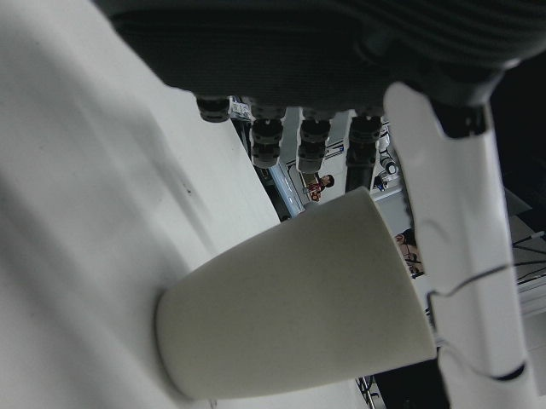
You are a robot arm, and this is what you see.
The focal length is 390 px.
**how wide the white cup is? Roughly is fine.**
62 millimeters

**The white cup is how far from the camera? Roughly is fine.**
134 millimeters

